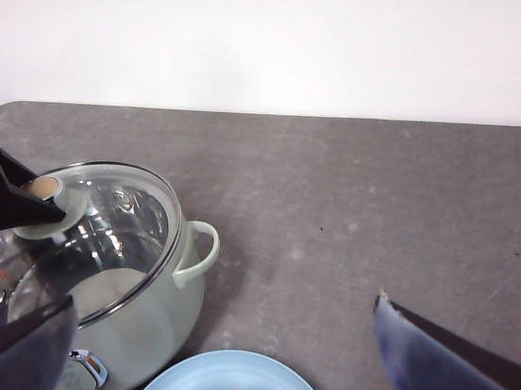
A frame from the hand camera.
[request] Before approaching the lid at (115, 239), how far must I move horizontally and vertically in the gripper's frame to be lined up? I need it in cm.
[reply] Move the gripper 13.8 centimetres left and 13.7 centimetres down.
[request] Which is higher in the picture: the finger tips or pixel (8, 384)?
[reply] The finger tips are higher in the picture.
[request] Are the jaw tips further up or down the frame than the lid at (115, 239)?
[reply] The jaw tips are further down in the frame.
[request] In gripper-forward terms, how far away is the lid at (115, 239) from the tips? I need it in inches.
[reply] The lid at (115, 239): 14.7 inches.
